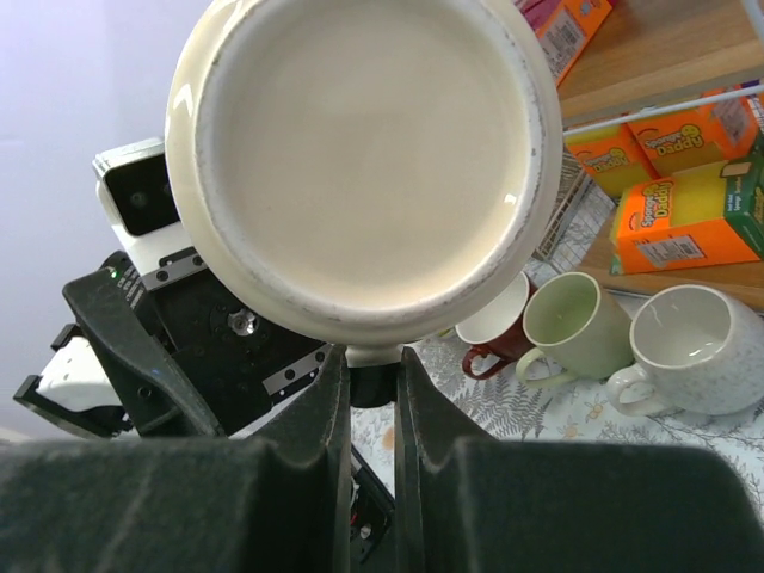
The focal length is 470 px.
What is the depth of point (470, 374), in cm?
55.5
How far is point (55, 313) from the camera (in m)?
0.774
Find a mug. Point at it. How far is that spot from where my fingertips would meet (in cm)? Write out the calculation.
Where the fingertips would meet: at (378, 352), depth ≈ 14.9 cm
Mug: at (696, 339), depth ≈ 42.5 cm
Ahead = object depth - fingertip depth = 42.5 - 14.9 = 27.6 cm
Right of the fingertips ≈ 28.9 cm
Down from the fingertips ≈ 2.5 cm
Distance = sqrt(ahead^2 + right^2 + down^2) = sqrt(27.6^2 + 28.9^2 + 2.5^2) = 40.0 cm
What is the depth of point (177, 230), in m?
0.256
